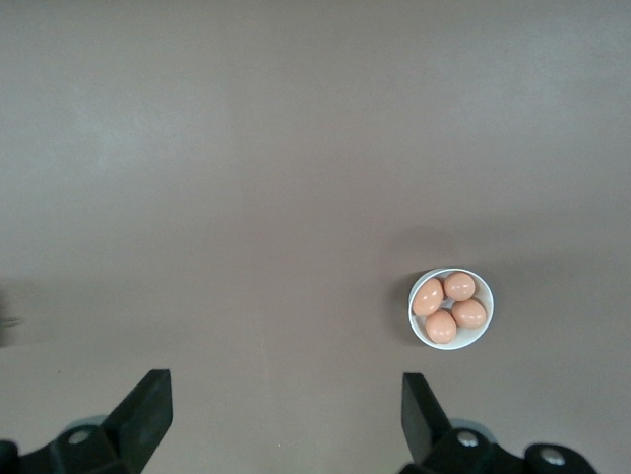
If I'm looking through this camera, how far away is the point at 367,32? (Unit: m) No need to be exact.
About 0.51 m
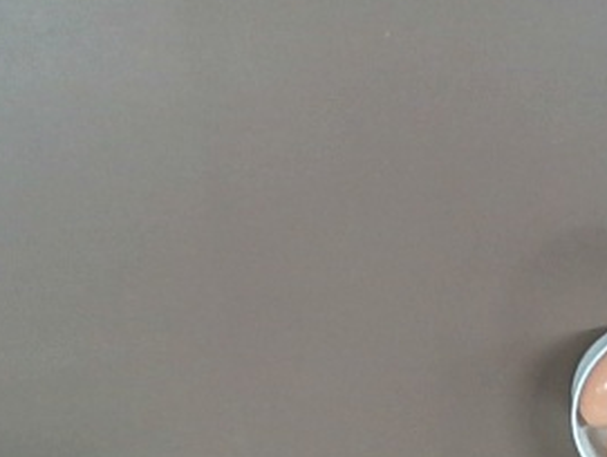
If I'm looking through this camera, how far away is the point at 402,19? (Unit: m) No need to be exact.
About 0.54 m
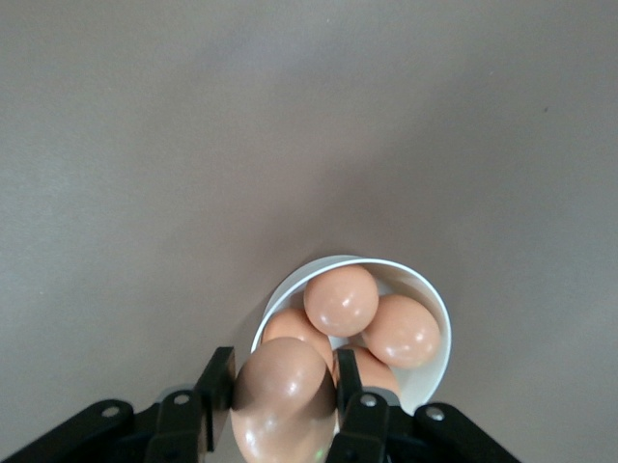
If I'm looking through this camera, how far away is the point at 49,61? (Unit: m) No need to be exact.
About 0.18 m
